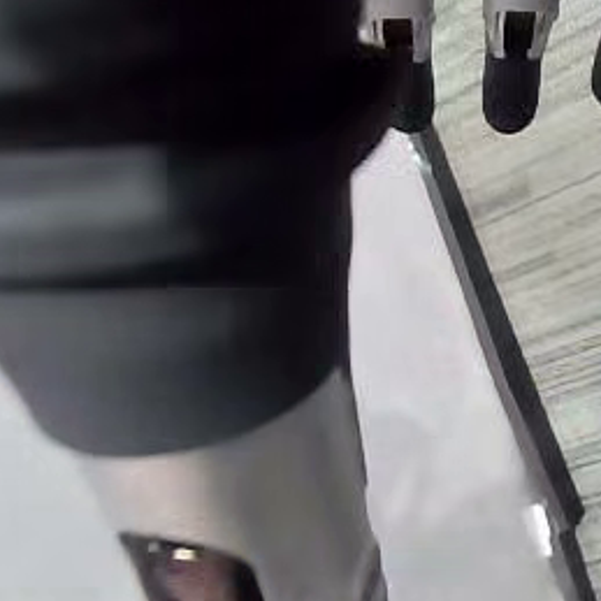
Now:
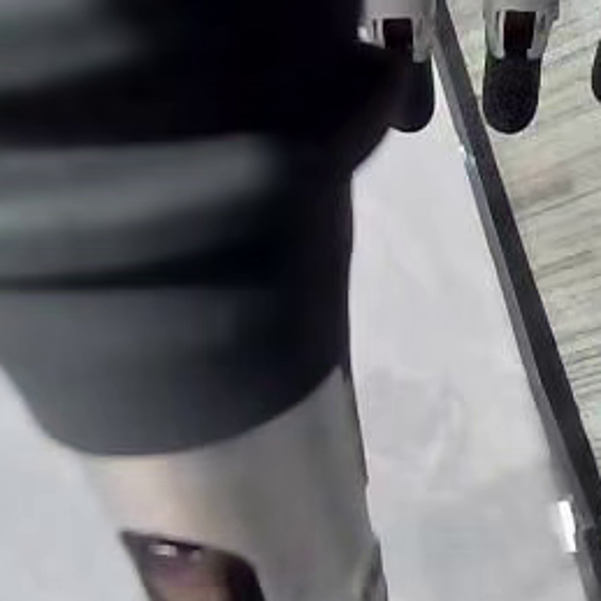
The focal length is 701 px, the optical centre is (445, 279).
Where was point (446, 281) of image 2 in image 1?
[409, 289]
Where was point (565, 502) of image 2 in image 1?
[539, 505]
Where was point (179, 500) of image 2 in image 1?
on the gripper
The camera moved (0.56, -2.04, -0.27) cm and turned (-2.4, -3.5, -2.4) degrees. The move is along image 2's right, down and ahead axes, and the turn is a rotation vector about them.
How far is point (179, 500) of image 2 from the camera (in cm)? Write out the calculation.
Same point in image 1: it moves with the camera, so can't triangulate
Depth ≈ 6.9 cm
